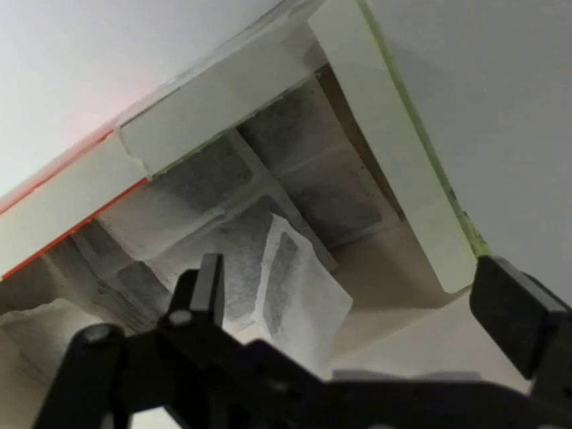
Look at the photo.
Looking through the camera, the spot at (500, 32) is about 29.3 cm away.
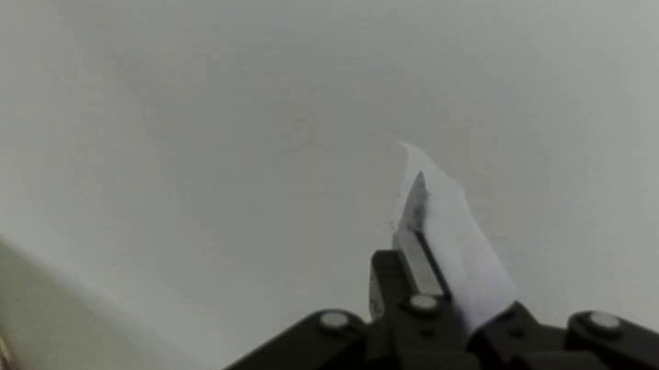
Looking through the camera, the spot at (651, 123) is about 25.4 cm away.
